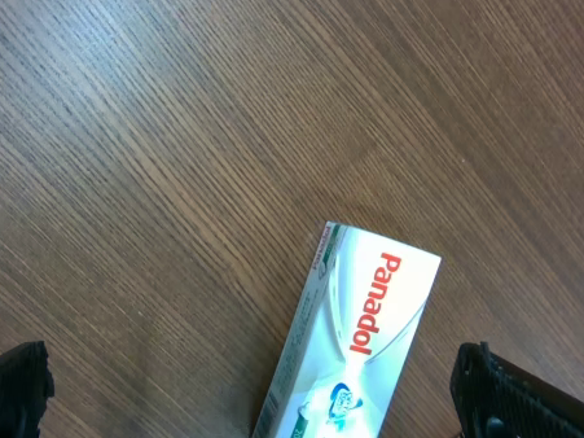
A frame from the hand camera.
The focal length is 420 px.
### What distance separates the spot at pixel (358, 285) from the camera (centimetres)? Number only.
19.3

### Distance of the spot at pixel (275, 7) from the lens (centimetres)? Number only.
19.6

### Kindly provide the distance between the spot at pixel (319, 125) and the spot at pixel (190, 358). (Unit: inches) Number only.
5.1

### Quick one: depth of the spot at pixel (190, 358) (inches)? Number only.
7.8

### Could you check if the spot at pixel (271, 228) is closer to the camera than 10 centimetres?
no

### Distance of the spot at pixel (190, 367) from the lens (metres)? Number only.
0.199

